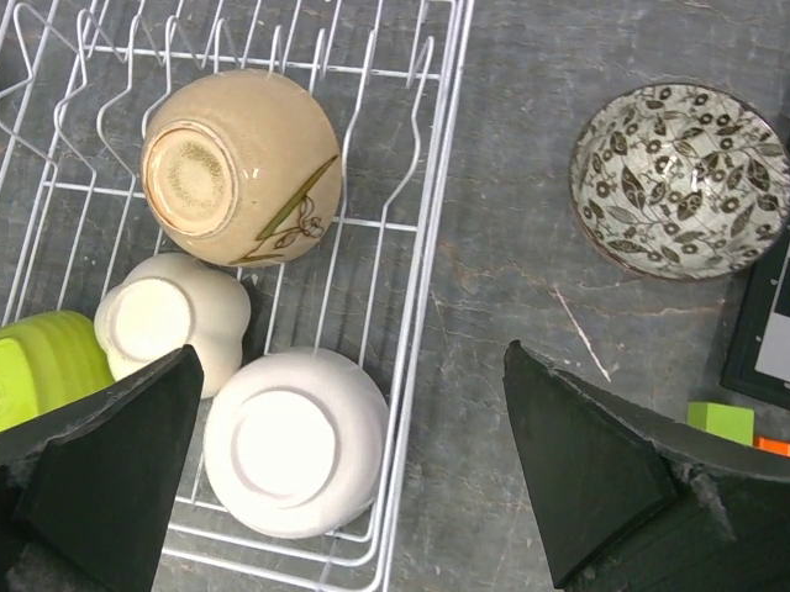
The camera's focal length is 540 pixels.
Seen from the camera, the green bowl at pixel <30, 369> lies at a depth of 302 mm.
Right now, the white bowl at pixel <295, 434> is 137 mm from the gripper tips.
The gripper's remaining advance to be level with the speckled bowl at pixel <680, 163> is 196 mm.
To center on the tan bowl at pixel <241, 157>, the arm must translate left.
